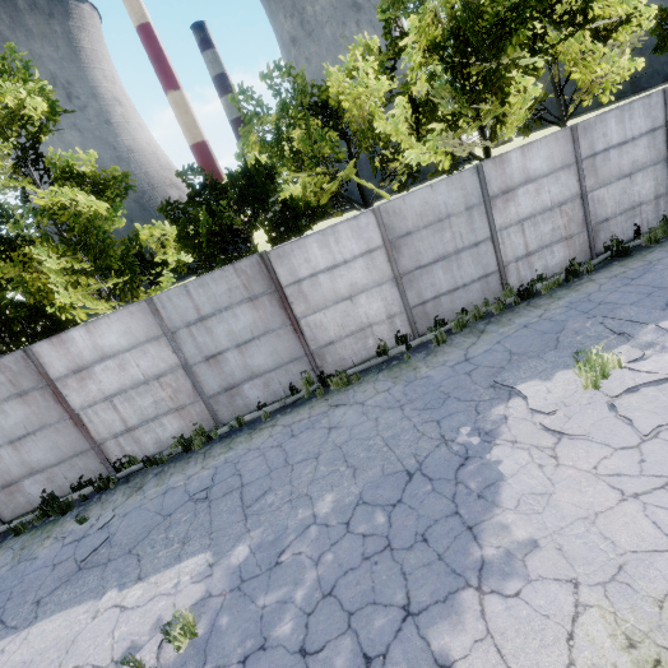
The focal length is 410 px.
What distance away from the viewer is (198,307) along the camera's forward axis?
1006 cm

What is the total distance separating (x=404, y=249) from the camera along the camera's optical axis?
10462mm

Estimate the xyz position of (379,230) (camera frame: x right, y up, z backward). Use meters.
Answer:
(1.15, 2.56, -10.12)

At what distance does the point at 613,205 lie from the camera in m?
11.3

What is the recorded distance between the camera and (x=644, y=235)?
1122 cm

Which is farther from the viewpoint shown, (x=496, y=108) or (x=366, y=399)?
(x=496, y=108)

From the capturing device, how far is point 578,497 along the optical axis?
4912mm

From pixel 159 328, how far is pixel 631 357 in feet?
32.8

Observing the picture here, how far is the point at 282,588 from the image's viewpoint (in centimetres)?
547

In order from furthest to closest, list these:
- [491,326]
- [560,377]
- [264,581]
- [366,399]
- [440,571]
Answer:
[491,326] → [366,399] → [560,377] → [264,581] → [440,571]

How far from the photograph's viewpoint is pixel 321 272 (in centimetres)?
1017

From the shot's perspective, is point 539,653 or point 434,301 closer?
point 539,653

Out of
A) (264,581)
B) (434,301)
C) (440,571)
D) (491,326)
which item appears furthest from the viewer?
(434,301)

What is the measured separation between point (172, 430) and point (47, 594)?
408 centimetres

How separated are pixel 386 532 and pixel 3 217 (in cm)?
1145

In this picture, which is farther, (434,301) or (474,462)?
(434,301)

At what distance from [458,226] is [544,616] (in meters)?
8.80

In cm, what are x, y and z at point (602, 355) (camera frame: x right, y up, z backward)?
(452, -36, -660)

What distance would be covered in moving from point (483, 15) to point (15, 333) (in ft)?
49.4

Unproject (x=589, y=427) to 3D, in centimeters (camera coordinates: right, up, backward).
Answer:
(382, -140, -584)

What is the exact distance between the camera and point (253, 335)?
10467mm

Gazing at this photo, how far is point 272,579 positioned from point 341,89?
15369 mm

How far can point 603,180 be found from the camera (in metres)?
11.1
